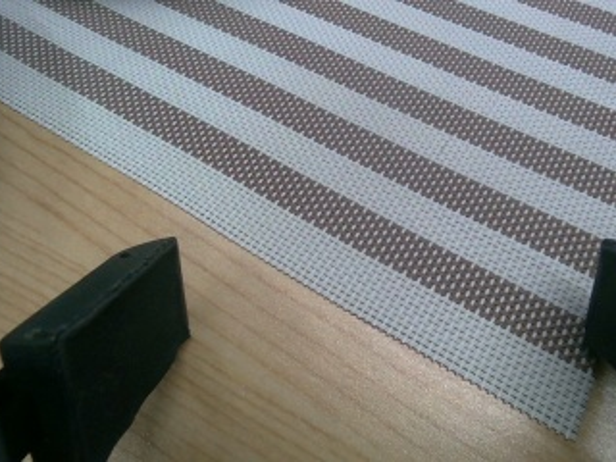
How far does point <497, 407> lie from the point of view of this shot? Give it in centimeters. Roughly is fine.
9
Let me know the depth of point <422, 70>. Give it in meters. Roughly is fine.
0.13
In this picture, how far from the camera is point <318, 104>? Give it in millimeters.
127
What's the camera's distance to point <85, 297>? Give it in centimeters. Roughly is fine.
6
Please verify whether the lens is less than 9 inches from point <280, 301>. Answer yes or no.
yes
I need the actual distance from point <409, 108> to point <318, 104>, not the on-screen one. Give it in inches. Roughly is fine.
1
